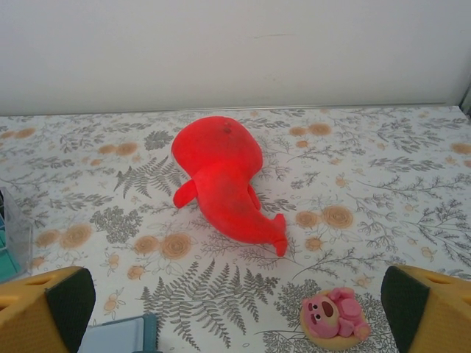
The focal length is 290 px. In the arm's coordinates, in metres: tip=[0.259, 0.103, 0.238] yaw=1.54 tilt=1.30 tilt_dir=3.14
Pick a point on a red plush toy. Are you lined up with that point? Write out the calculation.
Red plush toy: at (221, 177)
Going straight down, the gripper lands: below the image
Gap right in the image ≈ -0.035 m
Gap up in the image ≈ 0.221 m
Image right, in the arm's axes = (cos(yaw), sin(yaw)) = (cos(1.54), sin(1.54)) = (0.031, 1.000)
Image up, in the arm's axes = (-sin(yaw), cos(yaw)) = (-1.000, 0.031)
Move = gap right * image right + gap up * image up = -0.035 * (0.031, 1.000) + 0.221 * (-1.000, 0.031) = (-0.222, -0.028) m
New position = tip + move = (0.259, 0.103) + (-0.222, -0.028) = (0.037, 0.075) m
Distance to move = sqrt((-0.222)^2 + (-0.028)^2) = 0.224 m
Lined up (within 0.02 m)? 0.224 >= 0.02, so no
